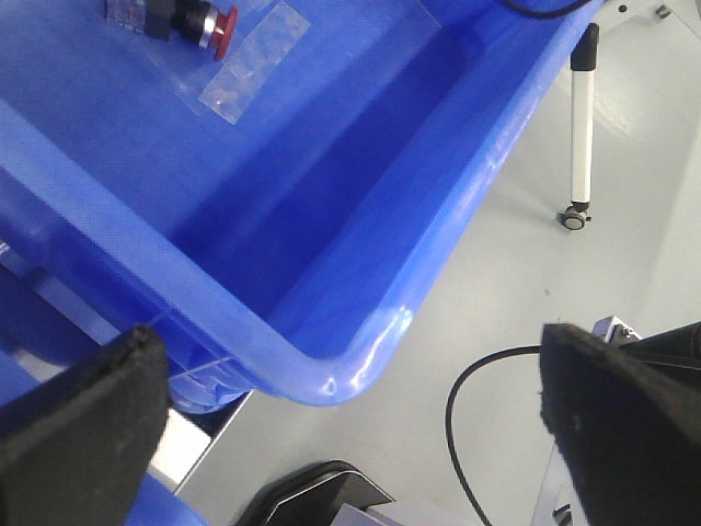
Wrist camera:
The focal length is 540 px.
- Checking: how far is the spot at pixel column 532, row 272 from my camera right now?
- Roughly 1.376 m.
- Checking: how far is the spot at pixel column 402, row 452 from my camera right now?
- Roughly 1.069 m.
- Checking: how far is the spot at pixel column 23, row 424 from my camera right now?
- Roughly 0.071 m.
- Checking: how far is the spot at pixel column 376, row 182 from my camera right now?
- Roughly 0.409 m.
- Checking: how far is the spot at pixel column 230, row 267 from my camera right now?
- Roughly 0.333 m.
- Checking: how far is the spot at pixel column 405, row 170 from my camera right now?
- Roughly 0.378 m.
- What is the true 3D distance from the spot at pixel column 532, row 272 to the spot at pixel column 405, row 170?
- Roughly 1.092 m.
